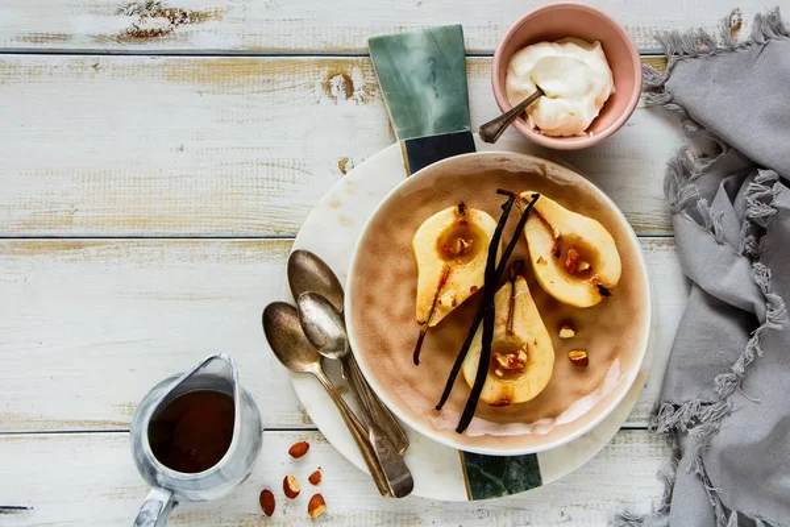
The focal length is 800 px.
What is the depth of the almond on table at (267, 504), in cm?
88.3
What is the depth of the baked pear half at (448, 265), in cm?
81.2
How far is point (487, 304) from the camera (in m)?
0.809
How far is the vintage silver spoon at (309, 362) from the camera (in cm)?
86.6
